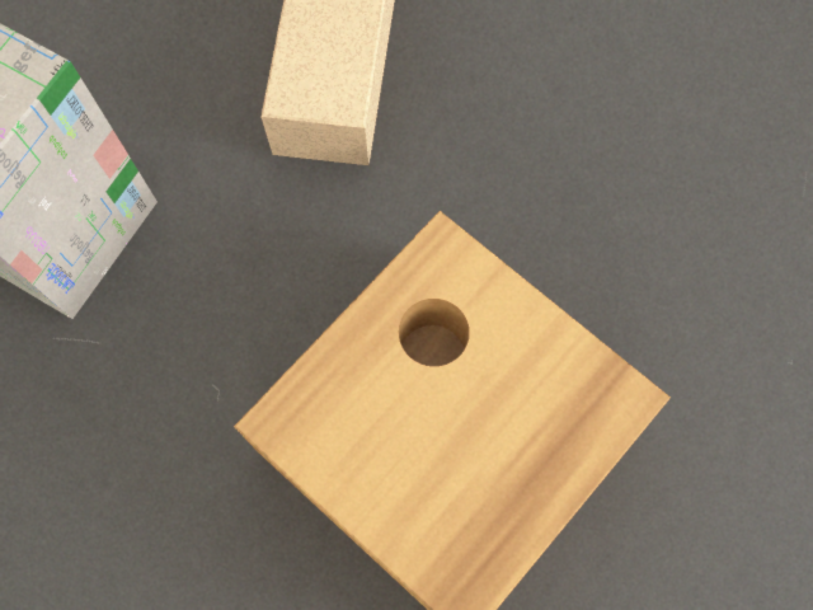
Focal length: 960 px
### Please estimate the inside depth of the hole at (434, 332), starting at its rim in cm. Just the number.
3

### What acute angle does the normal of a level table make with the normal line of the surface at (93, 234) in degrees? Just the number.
90

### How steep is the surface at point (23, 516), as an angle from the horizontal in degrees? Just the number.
0

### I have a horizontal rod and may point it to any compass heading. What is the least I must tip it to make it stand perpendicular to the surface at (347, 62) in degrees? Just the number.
90

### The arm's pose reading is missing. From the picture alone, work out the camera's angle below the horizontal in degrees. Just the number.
72

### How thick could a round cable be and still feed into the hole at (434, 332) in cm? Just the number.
2

